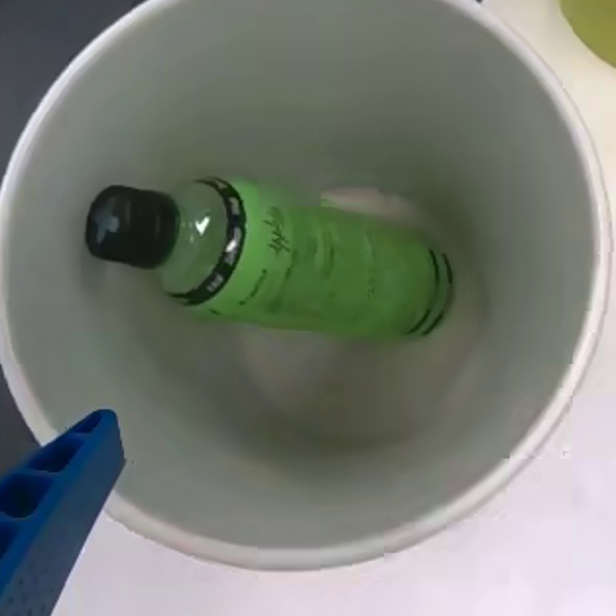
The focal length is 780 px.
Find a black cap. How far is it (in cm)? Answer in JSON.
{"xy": [119, 221], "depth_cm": 28.5}
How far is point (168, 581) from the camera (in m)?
0.441
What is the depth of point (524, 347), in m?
0.328
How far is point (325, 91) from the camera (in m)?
0.363
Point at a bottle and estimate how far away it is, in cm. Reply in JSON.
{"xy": [268, 256], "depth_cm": 32.4}
